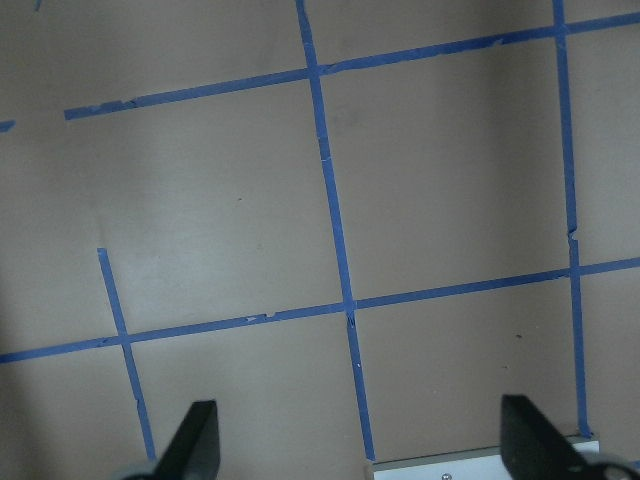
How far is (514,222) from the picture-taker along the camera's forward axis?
1.553ft

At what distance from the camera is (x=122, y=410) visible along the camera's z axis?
51.7 cm

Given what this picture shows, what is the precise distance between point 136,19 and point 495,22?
13.44 inches

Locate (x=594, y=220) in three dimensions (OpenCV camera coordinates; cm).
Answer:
(27.5, -1.7, 47.2)

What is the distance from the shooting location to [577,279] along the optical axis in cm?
48.4

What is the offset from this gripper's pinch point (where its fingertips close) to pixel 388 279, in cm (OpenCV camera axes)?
(5.5, -1.5, 32.6)

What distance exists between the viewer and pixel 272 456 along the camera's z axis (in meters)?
0.526

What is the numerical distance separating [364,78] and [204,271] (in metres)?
0.254

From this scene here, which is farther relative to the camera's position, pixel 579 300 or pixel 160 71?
pixel 579 300

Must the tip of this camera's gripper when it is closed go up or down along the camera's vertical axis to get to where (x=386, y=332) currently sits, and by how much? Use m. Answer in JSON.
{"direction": "down", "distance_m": 0.043}

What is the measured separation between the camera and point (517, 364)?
50.3 cm

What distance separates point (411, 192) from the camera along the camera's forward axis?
0.468 meters

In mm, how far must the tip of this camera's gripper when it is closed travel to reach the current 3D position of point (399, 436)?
403

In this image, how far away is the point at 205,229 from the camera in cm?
47.7

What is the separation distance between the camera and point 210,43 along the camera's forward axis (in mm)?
443

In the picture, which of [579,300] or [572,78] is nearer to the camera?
[572,78]

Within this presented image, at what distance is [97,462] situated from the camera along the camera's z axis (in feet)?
1.737

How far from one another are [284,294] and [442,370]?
0.192 m

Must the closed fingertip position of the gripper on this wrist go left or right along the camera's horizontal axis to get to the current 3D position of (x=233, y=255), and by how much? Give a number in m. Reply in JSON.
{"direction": "left", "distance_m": 0.107}

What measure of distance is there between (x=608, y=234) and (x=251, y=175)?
1.217 ft

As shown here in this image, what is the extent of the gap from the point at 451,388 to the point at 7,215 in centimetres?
50.6

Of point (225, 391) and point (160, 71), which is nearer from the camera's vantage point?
point (160, 71)

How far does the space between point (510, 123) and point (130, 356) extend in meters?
0.466

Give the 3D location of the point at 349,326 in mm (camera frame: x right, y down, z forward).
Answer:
(25, 96, 496)

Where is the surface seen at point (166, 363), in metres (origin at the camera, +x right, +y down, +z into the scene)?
(-0.174, 0.138, 0.506)
